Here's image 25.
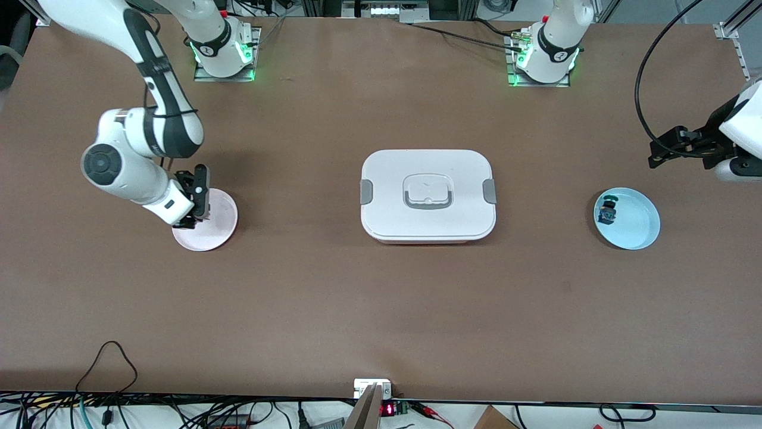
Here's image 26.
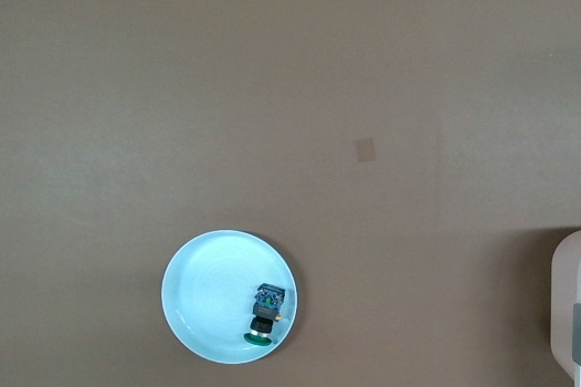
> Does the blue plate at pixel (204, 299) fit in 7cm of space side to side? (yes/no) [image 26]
no
